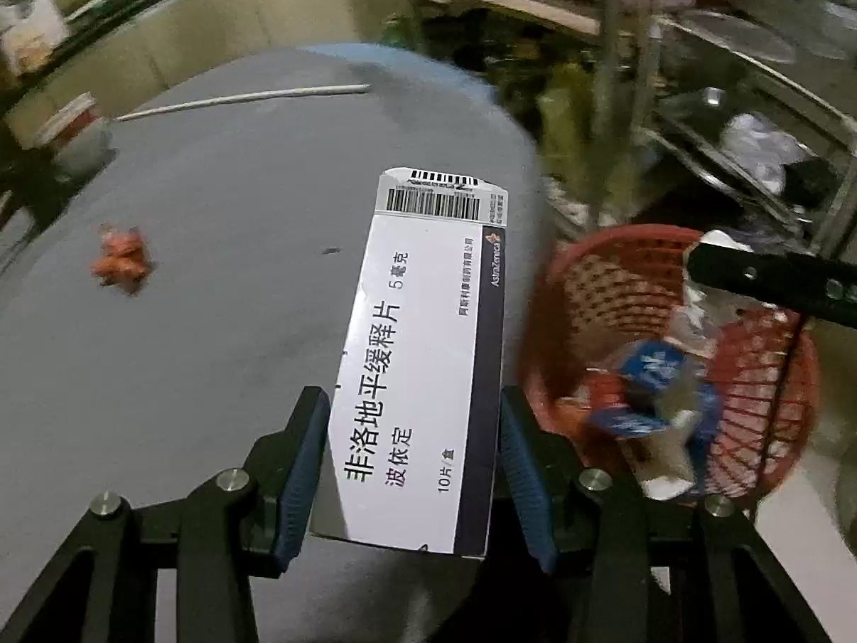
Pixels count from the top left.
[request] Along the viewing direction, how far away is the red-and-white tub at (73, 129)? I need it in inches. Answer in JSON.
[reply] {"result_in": 18.0}
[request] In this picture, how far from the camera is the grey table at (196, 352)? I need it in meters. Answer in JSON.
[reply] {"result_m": 0.271}
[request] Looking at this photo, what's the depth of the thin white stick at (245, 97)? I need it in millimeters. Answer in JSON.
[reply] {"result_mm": 527}
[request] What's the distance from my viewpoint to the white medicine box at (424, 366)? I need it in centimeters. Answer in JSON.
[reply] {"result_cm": 11.8}
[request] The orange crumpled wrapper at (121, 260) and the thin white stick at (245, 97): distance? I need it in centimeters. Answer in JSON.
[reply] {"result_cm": 31.0}
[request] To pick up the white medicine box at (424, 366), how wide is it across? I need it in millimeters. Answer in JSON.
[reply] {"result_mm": 45}
